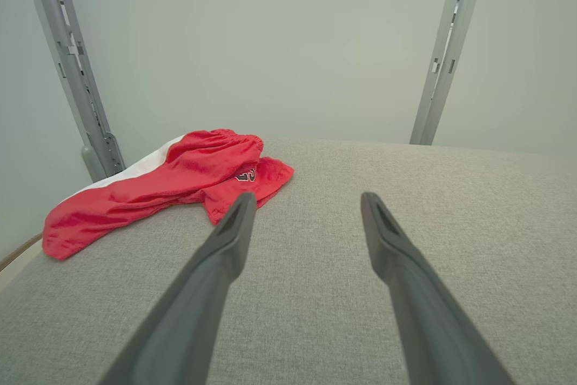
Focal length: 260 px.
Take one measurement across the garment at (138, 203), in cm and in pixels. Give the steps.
Physical size ≈ 25.7 cm
Endpoints: (42, 241), (260, 156)
Size in pixels = sqrt((260 - 42)^2 + (241 - 156)^2) = 234 px
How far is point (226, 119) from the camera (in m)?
0.813
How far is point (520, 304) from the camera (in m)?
0.221
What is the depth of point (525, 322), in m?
0.208
